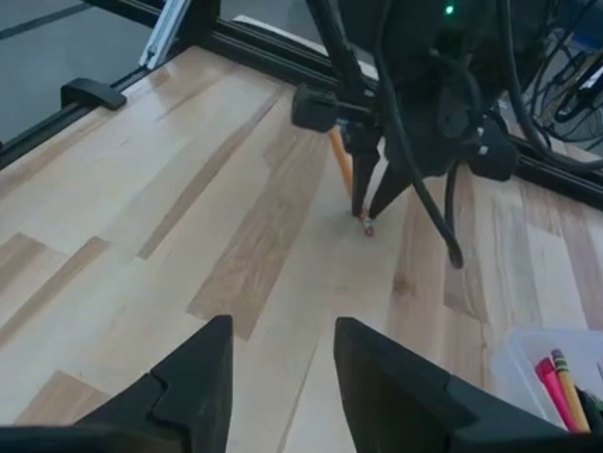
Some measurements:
Measured left/right from the fingertips, the pencil at pixel (579, 418) sits 21.1 cm right.
In the wrist camera image, the vertical offset of the pencil at pixel (579, 418) from the gripper's pointing line is 14.9 cm down.
The axial distance from the jaws to the pencil at pixel (579, 418) is 14.4 cm.
